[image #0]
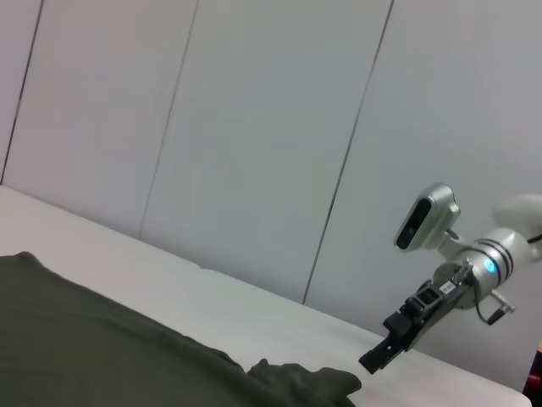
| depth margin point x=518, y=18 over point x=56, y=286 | 160 mm |
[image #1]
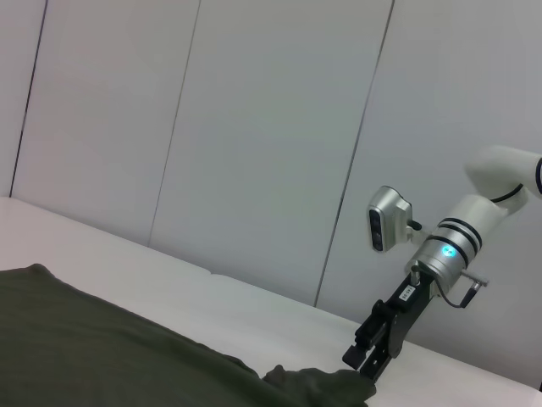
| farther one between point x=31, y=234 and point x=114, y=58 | point x=114, y=58 |
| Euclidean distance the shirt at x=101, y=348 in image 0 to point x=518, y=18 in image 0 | 787 mm |
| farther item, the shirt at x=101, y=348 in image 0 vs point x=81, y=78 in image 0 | point x=81, y=78 in image 0 |
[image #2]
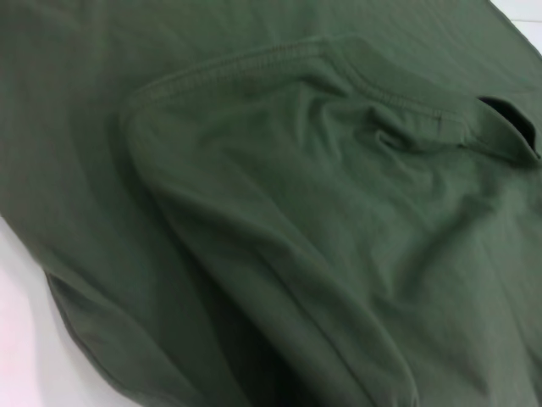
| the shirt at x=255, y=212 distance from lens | 255 mm |
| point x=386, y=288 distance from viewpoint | 271 mm |
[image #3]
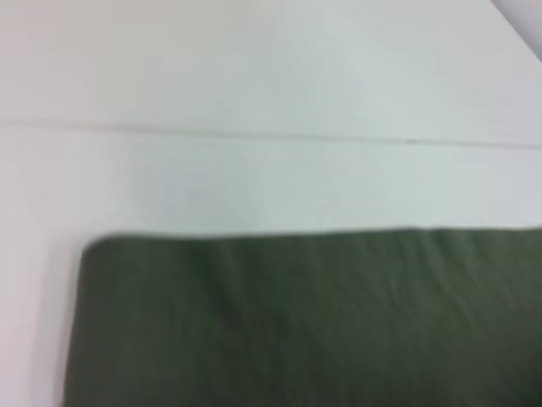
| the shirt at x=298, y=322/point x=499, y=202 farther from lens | point x=499, y=202 |
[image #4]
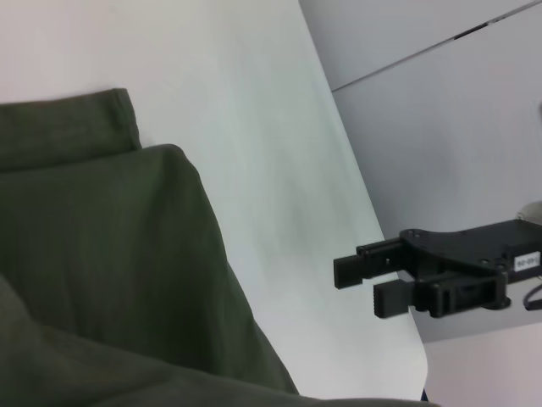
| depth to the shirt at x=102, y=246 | 248 mm |
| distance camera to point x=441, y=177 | 677 mm |
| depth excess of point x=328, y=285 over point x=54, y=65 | 212 mm |
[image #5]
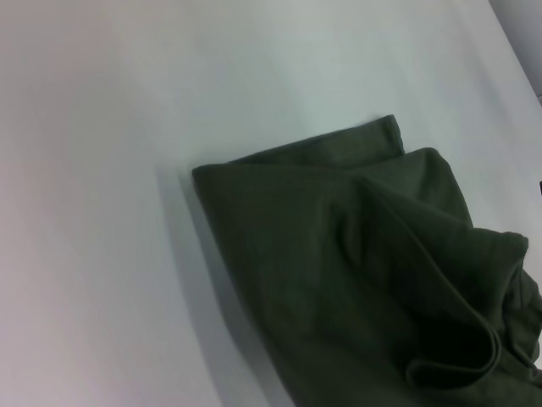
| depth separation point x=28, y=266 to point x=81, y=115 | 43 mm |
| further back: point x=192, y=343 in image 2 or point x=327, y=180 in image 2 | point x=327, y=180 in image 2 |
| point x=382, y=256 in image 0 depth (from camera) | 903 mm |
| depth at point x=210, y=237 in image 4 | 301 mm |
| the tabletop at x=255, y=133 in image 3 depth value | 404 mm |
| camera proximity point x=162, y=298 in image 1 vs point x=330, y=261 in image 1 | point x=162, y=298 in image 1 |
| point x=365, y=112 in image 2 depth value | 336 mm |
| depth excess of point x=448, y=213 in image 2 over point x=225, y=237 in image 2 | 82 mm |
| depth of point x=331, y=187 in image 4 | 567 mm |
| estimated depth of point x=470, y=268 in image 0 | 599 mm |
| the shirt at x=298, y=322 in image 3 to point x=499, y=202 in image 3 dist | 301 mm |
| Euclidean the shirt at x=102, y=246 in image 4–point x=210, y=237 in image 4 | 70 mm |
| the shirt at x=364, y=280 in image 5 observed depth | 334 mm |
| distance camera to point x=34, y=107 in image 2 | 247 mm |
